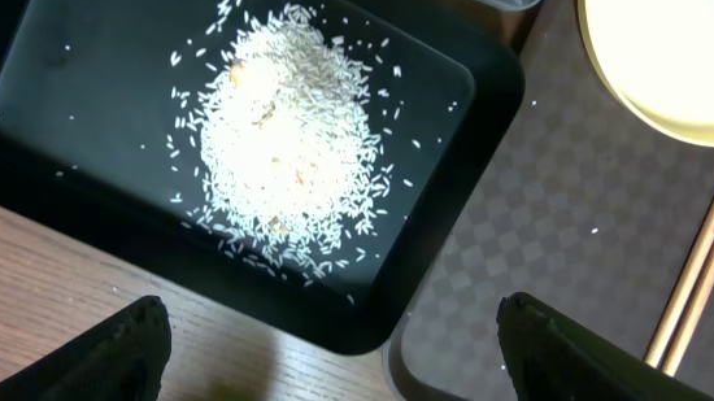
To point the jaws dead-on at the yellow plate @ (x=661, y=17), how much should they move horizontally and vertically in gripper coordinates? 0.197 metres right, 0.044 metres up
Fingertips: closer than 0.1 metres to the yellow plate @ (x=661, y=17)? no
